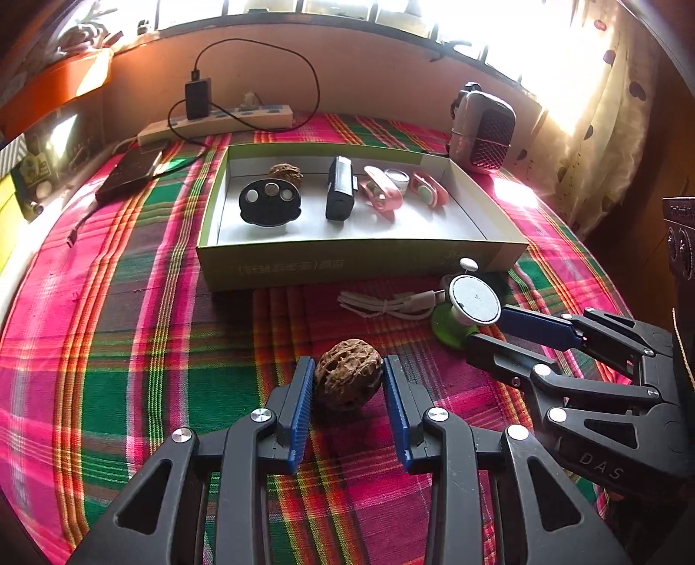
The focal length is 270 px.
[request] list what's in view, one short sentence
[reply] There are two walnuts, an open box with small black and pink items, a white cable, a round white-faced device on a green base, a grey mesh-fronted device, a power strip, a plaid cloth, a curtain and dark gripper arms.
[request] I'd like the distance from the camera to the loose walnut at (348, 374).
[reply] Roughly 4.1 inches.
[request] How far does the camera sit from the plaid cloth at (130, 348)?
[reply] Roughly 4.4 inches.
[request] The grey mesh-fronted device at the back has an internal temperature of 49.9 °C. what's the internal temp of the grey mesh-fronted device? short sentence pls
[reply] Its internal temperature is 49.9 °C.
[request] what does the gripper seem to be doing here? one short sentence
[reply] It seems to be picking up or placing a walnut near an open box of small items.
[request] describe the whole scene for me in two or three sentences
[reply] A table covered in bright plaid cloth sits by a sunlit window, with a shallow open box of small items on it. A gripper in front holds a walnut between its two fingers, and another dark gripper arm reaches in from the right. Behind the box are a power strip with a plugged-in cable and a grey device with a mesh front.
